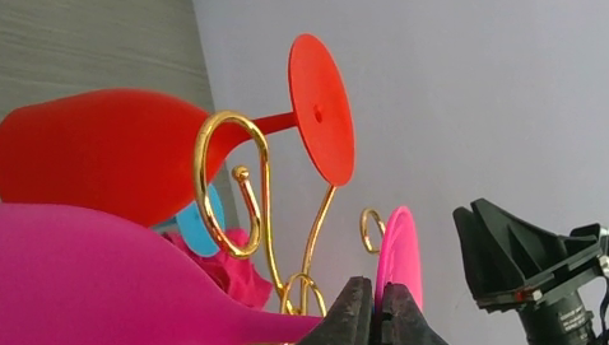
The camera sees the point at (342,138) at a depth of 29cm.
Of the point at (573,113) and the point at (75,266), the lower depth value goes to the point at (75,266).
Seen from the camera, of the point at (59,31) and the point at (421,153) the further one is the point at (421,153).
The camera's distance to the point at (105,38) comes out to 69cm.
